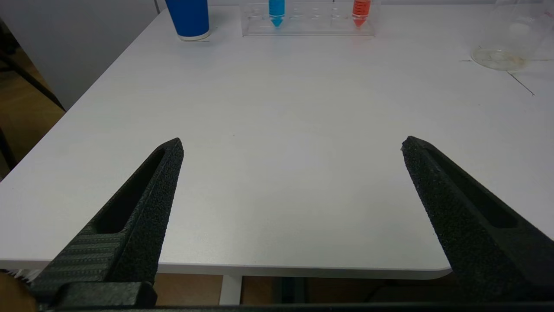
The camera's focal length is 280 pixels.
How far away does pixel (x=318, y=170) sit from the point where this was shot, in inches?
Roughly 11.0 in
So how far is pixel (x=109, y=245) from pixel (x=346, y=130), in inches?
Roughly 11.1 in
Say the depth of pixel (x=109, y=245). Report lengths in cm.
Roughly 7.0 cm
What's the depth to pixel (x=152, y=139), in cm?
Roughly 31.7 cm
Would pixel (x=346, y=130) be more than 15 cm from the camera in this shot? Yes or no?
Yes
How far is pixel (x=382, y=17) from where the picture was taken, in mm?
Roughly 564 mm
